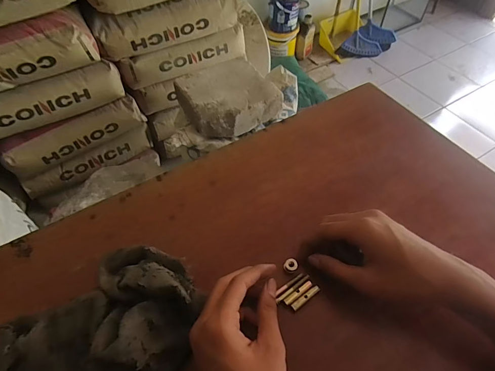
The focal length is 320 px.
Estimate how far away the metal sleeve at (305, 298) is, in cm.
33.7
